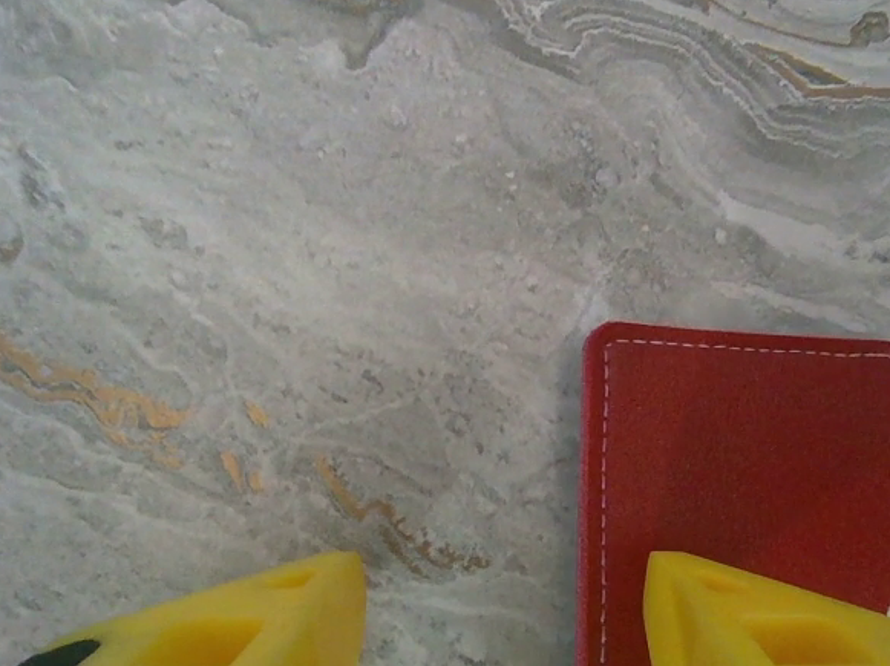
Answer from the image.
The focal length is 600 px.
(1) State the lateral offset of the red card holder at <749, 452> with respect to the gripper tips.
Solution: 4.2 cm right or so.
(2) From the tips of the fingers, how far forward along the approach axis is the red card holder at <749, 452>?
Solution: 1.8 cm from the fingertips.
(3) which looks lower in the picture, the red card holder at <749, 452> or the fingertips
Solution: The fingertips are lower in the picture.
